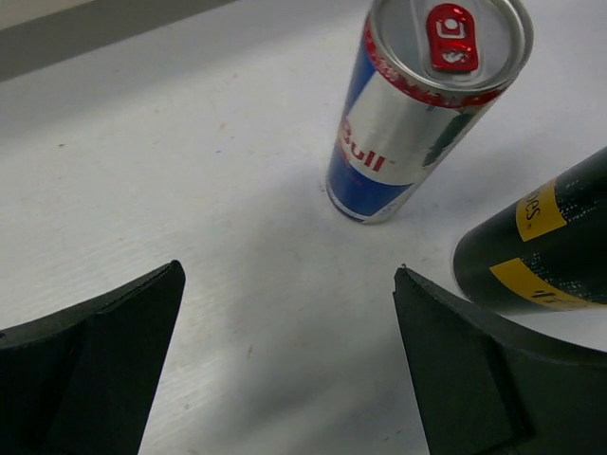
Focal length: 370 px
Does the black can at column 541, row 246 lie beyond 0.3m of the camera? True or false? false
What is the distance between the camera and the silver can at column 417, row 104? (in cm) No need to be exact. 12cm
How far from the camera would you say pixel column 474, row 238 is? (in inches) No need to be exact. 8in
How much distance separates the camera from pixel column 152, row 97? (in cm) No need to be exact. 25cm
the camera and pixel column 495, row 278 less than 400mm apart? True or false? true
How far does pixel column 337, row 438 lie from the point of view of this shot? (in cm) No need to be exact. 20cm
